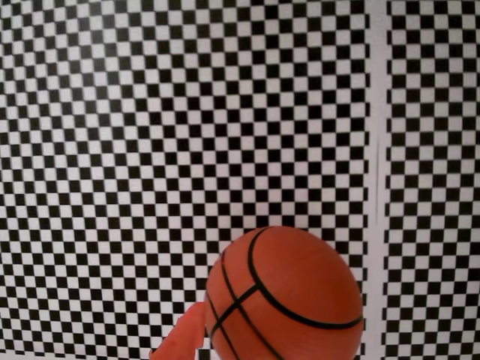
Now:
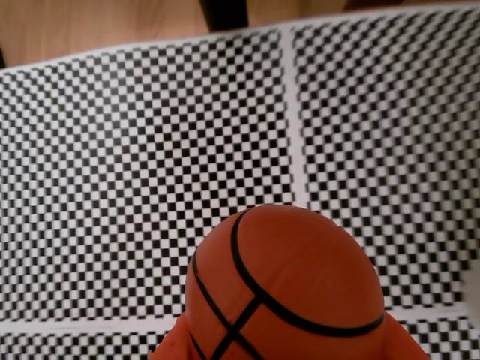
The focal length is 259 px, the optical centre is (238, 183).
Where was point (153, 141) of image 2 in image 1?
[159, 123]
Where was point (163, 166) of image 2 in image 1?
[174, 162]
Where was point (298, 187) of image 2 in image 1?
[373, 207]
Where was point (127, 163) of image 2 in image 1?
[122, 155]
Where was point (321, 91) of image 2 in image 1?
[429, 60]
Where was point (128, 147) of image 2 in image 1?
[122, 130]
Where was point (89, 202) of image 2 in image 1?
[68, 207]
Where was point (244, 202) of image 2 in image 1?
[292, 223]
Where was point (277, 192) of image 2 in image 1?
[341, 212]
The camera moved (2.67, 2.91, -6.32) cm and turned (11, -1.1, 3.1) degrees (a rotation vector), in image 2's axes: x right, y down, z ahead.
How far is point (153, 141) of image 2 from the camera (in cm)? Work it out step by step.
Same point in image 1: (159, 123)
Lens distortion: small
Without the rotation = (159, 123) rotated by (-11, 1.1, -3.1) degrees = (164, 178)
Parallax in y = 178 − 141 = 37 px
Pixels from centre = 178 − 183 = -5 px
Depth = (focal length × move down − pixels from centre × move ahead) ÷ parallax = (259 × 2.91 − (-5) × (-6.32)) ÷ 37 = (753.69 − 31.6) ÷ 37 = 722.09 ÷ 37 = 19.5 cm
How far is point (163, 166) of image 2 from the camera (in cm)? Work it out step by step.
Same point in image 1: (174, 162)
Lens distortion: small
Without the rotation = (174, 162) rotated by (-11, 1.1, -3.1) degrees = (179, 215)
Parallax in y = 215 − 166 = 49 px
Pixels from centre = 215 − 183 = 32 px
Depth = (focal length × move down − pixels from centre × move ahead) ÷ parallax = (259 × 2.91 − 32 × (-6.32)) ÷ 49 = (753.69 − (-202.24)) ÷ 49 = 955.93 ÷ 49 = 19.5 cm
